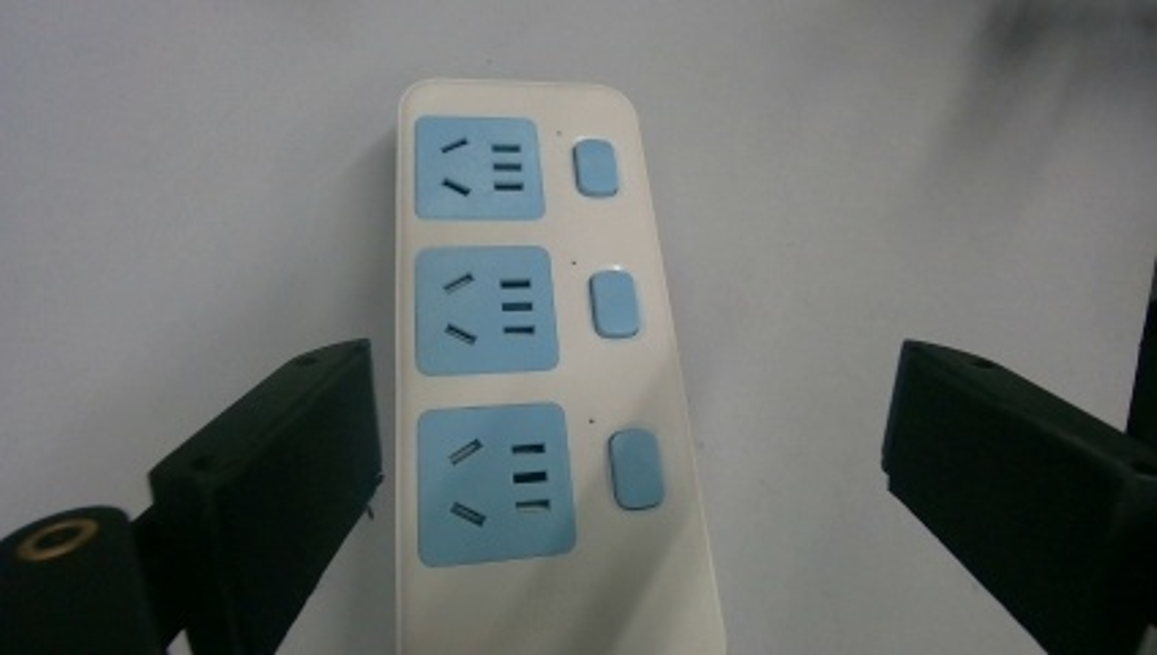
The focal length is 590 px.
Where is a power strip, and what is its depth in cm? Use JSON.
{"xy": [555, 552], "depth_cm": 13.3}
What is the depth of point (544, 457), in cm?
14.0
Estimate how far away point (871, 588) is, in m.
0.171
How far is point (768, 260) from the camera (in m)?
0.205
